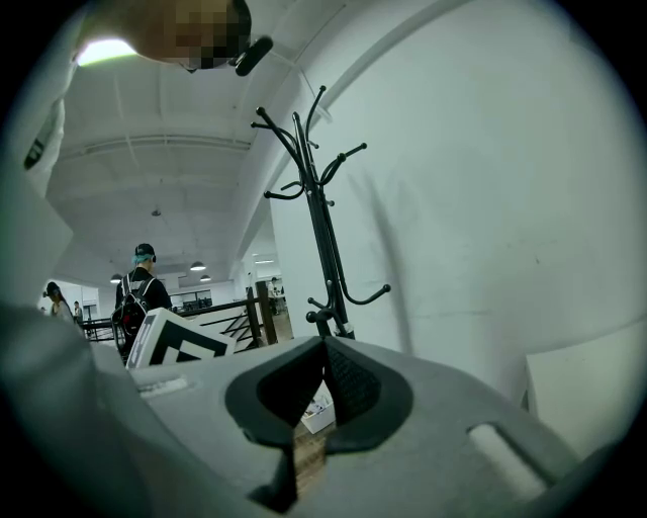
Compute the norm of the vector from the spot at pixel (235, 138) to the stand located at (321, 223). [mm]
2686
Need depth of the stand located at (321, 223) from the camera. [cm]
41.2
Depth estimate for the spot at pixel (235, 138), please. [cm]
182.5
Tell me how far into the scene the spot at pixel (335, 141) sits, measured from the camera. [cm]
75.0
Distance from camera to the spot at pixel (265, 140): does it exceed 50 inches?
Yes.
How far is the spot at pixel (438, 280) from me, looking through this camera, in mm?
436
